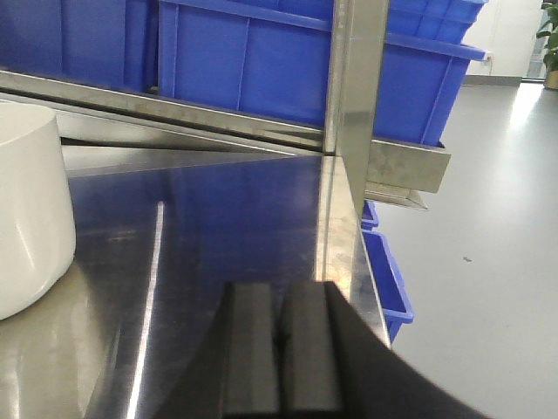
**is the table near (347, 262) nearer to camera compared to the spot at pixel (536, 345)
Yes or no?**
Yes.

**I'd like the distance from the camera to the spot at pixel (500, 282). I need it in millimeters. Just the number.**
1769

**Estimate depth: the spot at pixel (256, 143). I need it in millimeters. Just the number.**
617

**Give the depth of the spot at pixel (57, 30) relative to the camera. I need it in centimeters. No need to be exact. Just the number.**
60

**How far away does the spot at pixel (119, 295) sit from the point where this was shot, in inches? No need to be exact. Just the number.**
12

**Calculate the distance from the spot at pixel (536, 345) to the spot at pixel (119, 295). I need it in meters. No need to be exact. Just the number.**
1.55

